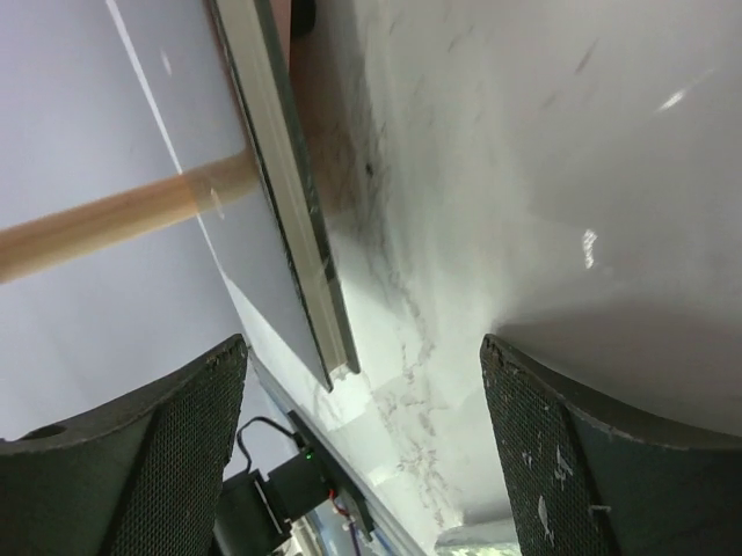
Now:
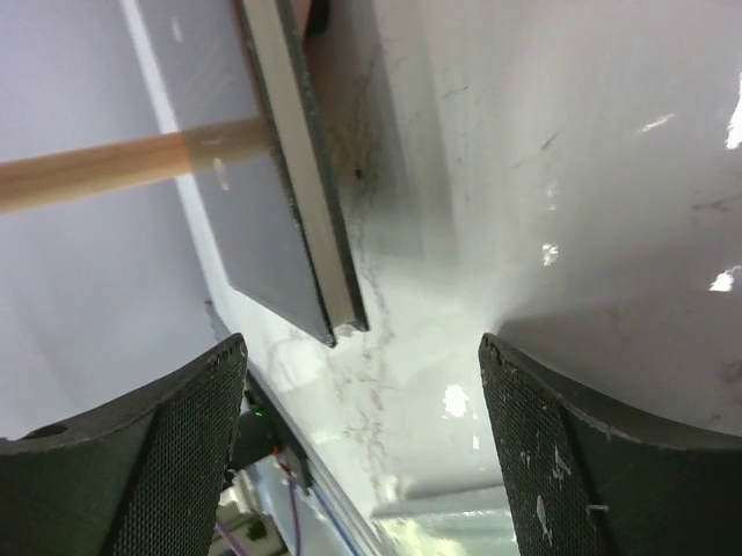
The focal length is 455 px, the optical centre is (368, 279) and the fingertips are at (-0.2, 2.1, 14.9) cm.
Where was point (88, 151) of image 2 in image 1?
[99, 202]
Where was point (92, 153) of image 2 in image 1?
[103, 204]
